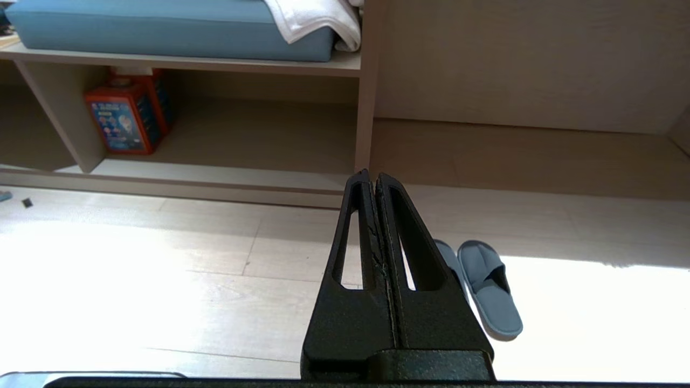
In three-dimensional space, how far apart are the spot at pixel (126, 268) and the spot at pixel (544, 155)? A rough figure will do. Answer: 136 centimetres
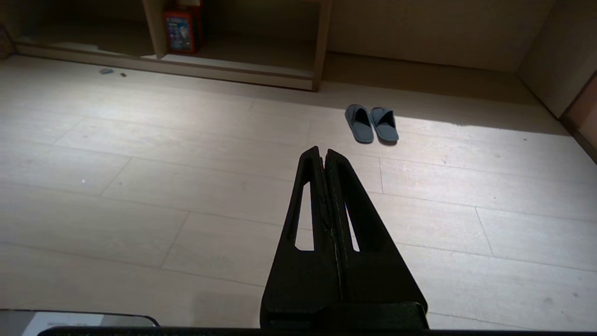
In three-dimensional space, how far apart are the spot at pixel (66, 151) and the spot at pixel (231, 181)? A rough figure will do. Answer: 62 centimetres
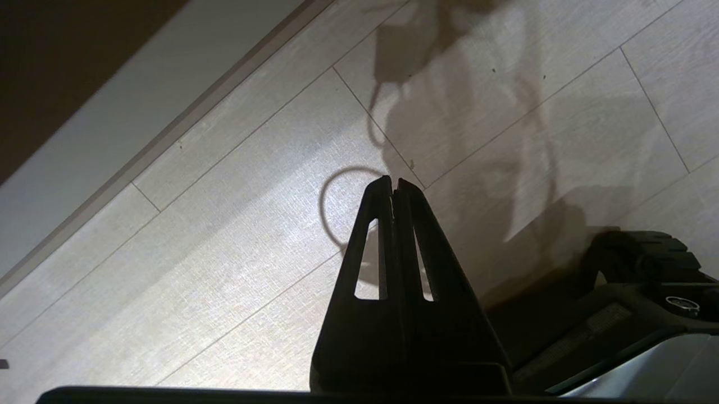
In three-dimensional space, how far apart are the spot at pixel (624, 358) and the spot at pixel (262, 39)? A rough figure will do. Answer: 42 centimetres
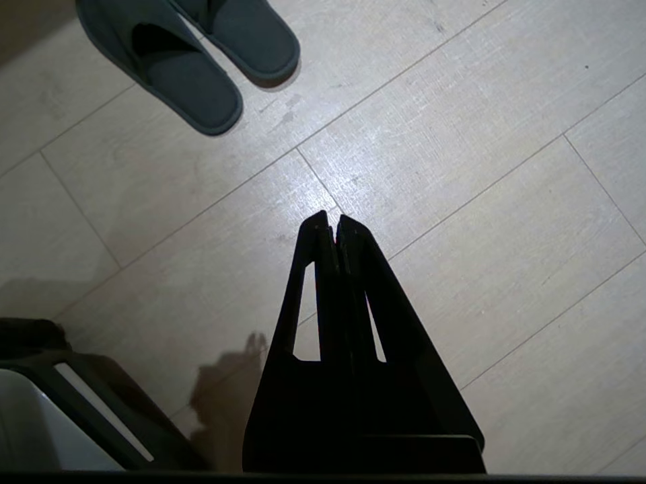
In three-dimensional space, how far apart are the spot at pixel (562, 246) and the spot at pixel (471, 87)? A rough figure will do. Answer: 25 centimetres
